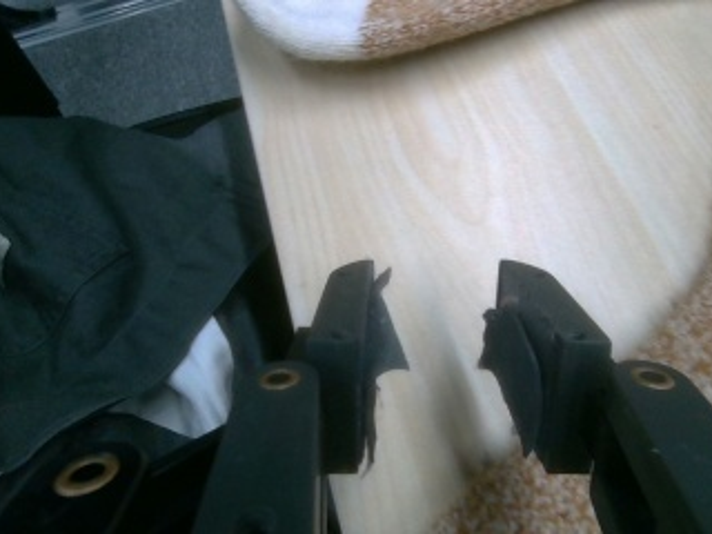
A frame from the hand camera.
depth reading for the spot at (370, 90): 0.175 metres
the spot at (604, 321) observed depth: 0.133 metres
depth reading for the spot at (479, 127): 0.163 metres
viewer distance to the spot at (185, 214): 0.268 metres
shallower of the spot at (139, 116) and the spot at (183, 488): the spot at (183, 488)
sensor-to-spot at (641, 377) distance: 0.067 metres
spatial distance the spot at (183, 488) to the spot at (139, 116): 1.003 metres
